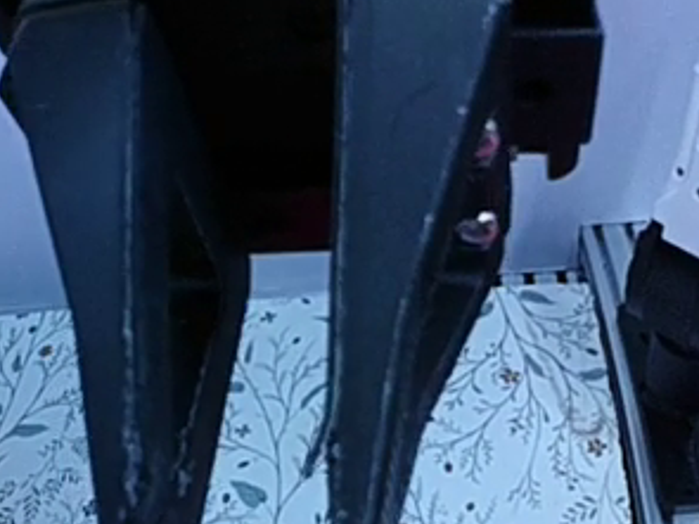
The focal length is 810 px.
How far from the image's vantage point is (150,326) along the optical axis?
0.095 metres

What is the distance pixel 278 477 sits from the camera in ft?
1.802

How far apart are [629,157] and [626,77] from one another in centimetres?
7.7

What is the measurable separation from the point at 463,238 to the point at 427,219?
0.131ft

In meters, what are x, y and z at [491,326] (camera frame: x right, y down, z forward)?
(0.115, 0.050, 0.644)

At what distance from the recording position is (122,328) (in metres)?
0.093

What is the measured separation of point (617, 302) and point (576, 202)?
0.382ft

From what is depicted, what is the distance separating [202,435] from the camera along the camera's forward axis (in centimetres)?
10.8

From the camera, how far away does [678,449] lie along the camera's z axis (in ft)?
1.660

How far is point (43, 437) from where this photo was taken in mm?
611

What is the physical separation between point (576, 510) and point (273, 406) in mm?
240

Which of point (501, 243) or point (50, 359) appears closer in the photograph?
point (501, 243)

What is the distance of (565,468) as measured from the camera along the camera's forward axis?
0.522m

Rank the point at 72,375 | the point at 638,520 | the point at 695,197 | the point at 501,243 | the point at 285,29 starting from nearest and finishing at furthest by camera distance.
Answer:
the point at 285,29 → the point at 501,243 → the point at 695,197 → the point at 638,520 → the point at 72,375

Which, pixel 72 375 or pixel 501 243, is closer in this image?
pixel 501 243

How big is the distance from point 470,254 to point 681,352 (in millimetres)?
421

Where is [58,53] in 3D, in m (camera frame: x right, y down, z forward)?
(-0.040, -0.030, 0.105)

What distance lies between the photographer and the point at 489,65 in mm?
97

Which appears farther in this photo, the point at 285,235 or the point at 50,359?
the point at 50,359

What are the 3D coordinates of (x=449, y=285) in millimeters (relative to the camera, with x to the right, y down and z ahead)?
(16, 4, 129)

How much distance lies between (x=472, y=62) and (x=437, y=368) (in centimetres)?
4.8

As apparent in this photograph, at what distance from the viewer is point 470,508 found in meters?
0.509

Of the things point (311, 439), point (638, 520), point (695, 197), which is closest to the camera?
point (695, 197)
